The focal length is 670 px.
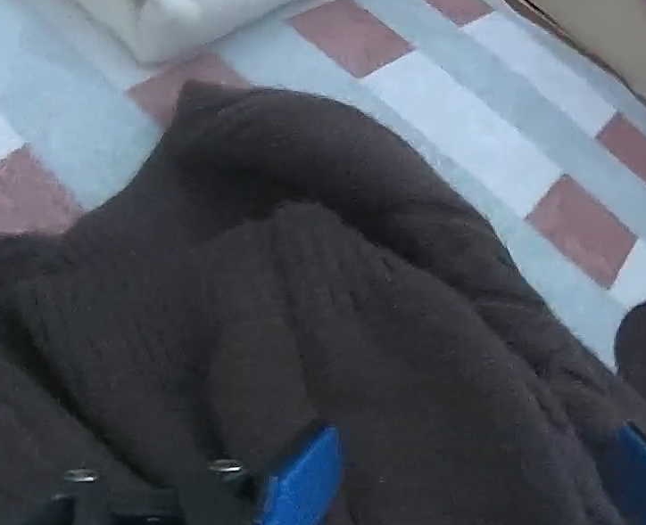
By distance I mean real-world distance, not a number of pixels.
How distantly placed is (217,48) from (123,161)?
108 millimetres

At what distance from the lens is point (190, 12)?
13.36 inches

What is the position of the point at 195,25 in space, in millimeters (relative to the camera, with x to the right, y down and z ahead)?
(-75, -130, 349)

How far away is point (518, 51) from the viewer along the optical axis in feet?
1.655

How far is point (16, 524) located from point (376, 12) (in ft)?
1.451

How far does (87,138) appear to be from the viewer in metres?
0.319

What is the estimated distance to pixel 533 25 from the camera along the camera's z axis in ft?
1.743

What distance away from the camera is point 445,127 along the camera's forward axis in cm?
42.0

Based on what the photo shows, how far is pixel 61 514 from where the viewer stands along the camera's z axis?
90 mm

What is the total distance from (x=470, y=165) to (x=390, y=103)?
6.5 centimetres

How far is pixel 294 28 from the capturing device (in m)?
0.420

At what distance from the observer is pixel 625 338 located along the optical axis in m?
0.367

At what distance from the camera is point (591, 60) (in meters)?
0.507

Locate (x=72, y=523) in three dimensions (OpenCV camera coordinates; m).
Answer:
(-0.039, 0.038, 0.089)

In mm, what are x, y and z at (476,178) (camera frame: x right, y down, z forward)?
(94, -52, 402)

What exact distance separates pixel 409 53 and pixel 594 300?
0.215 metres

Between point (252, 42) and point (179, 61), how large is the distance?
0.053 m
